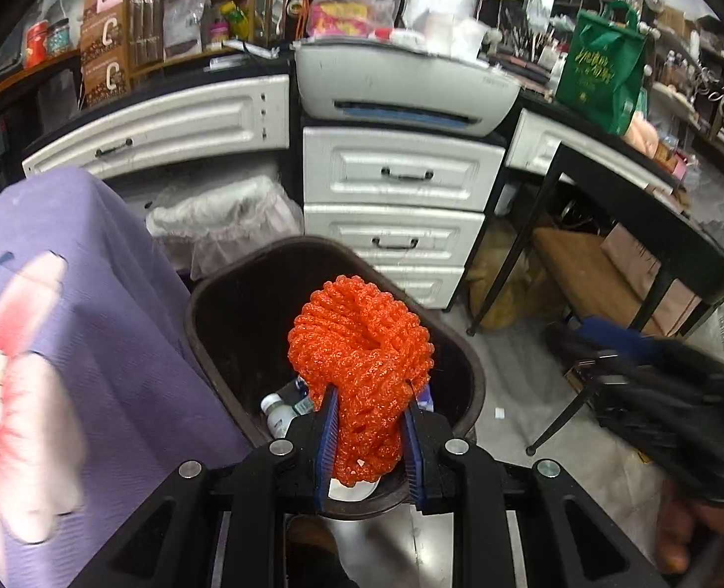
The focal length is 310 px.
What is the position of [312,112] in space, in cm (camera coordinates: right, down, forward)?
(-9.3, -33.7, 48.4)

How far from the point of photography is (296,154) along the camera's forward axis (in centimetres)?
56.1

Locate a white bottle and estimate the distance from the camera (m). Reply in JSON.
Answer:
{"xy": [276, 413], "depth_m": 0.452}

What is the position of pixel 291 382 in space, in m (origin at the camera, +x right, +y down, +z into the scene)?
(-0.130, 0.163, 0.535)

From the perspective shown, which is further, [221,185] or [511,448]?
[511,448]

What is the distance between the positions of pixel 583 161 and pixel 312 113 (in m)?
0.513

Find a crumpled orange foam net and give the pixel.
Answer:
(359, 352)

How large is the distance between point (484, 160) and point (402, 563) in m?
0.939

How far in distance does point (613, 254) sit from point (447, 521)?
2.632ft

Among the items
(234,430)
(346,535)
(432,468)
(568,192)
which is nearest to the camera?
(432,468)

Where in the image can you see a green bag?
[602,65]

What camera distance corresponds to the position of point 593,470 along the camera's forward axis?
0.629 meters

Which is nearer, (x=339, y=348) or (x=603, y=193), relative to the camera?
(x=339, y=348)

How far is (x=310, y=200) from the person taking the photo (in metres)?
0.625

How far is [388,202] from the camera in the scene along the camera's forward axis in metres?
0.647

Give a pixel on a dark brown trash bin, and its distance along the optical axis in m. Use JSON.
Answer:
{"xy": [206, 322], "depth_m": 0.312}

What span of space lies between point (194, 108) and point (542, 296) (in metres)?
1.084

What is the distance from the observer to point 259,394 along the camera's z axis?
1.578 ft

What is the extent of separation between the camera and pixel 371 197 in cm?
63.5

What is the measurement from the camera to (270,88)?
429 millimetres

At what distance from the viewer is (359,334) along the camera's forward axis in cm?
13.6

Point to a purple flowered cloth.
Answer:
(72, 327)
